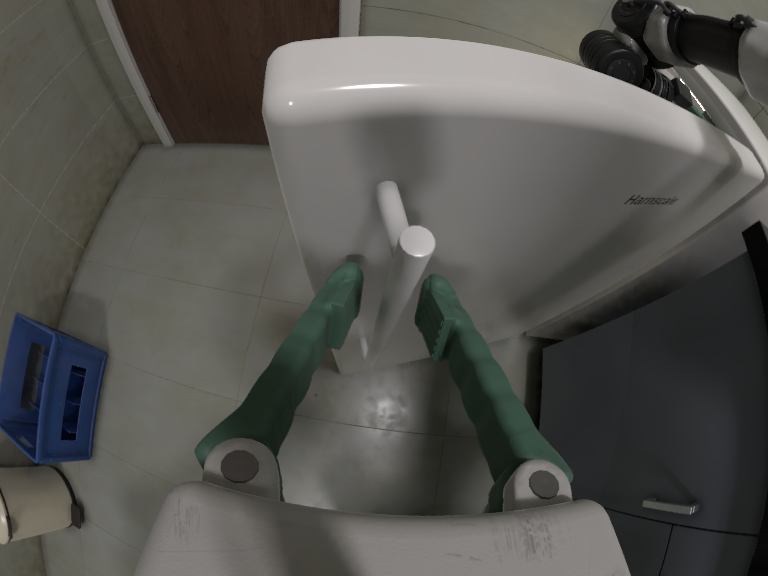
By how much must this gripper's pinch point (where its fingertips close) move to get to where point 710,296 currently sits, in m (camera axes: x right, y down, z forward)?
(0.505, 0.009, 0.130)

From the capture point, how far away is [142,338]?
0.823 m

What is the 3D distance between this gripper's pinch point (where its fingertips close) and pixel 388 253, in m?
0.030

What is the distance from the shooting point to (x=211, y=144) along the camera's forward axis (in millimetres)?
1130

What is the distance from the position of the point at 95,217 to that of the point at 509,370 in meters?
1.703

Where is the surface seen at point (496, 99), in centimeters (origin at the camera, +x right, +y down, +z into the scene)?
(4.0, -6.8, 9.5)

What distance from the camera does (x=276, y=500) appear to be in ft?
0.167

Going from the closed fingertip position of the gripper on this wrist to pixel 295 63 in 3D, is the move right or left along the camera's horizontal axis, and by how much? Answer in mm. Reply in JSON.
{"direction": "left", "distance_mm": 33}

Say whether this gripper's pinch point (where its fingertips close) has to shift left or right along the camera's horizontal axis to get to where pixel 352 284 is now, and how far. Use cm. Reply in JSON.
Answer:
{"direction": "left", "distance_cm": 1.9}

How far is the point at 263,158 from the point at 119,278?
2.379 feet

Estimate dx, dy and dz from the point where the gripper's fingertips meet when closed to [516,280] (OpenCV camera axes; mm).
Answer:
(136, -12, 137)

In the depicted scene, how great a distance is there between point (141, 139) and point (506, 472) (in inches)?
68.06

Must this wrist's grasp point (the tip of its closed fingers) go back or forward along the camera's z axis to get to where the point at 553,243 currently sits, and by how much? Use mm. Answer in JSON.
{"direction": "forward", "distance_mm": 58}

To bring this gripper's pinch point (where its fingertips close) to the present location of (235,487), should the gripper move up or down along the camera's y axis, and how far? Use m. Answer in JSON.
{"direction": "down", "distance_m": 0.040}

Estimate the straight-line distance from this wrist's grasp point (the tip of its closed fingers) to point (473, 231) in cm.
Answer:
6.5

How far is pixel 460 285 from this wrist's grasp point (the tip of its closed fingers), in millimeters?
128

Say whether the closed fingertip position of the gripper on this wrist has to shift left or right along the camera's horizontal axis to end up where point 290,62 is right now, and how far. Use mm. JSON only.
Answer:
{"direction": "left", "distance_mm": 35}

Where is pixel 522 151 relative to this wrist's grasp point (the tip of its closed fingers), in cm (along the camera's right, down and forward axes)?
(5.7, -6.4, -5.6)

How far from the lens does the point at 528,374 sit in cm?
91.2

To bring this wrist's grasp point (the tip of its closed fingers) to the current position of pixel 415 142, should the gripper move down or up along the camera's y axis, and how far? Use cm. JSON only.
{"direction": "up", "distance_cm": 5.8}
